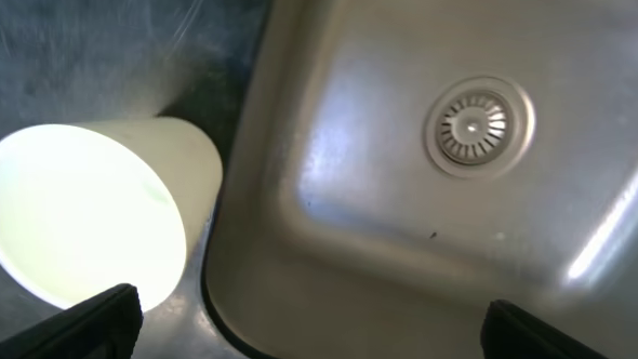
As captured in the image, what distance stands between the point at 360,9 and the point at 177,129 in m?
0.118

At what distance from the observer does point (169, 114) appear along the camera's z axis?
191mm

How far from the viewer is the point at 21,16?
0.175 meters

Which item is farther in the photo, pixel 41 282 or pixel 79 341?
pixel 41 282

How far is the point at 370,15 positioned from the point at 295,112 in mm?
68

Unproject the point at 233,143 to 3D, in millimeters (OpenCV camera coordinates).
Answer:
(-47, -20, 194)

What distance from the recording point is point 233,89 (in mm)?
186

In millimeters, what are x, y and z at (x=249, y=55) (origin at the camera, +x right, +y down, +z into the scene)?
(-35, -63, 180)

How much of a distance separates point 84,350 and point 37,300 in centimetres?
22.0

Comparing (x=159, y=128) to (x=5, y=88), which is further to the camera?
(x=5, y=88)

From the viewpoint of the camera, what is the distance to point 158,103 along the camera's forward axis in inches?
7.43

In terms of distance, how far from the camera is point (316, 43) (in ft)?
0.663

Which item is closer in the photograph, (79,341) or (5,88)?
(79,341)

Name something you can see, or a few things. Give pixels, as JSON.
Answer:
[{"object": "cup", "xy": [80, 224]}]

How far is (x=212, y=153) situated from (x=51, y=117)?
94 millimetres

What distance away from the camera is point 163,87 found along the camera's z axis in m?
0.186

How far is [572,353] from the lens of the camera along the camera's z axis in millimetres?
70

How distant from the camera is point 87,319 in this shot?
7.5cm
